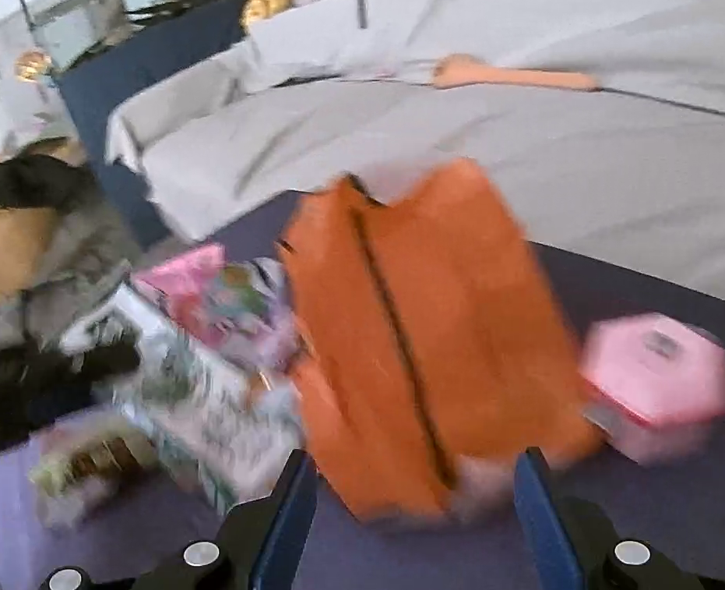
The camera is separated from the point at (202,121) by 156 cm.
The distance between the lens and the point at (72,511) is 24 cm.
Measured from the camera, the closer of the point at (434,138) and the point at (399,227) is the point at (399,227).
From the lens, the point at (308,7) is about 138 cm away.
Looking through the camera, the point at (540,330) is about 20 cm away.
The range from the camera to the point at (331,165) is 76 cm.
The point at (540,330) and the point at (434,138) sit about 52 cm from each other.
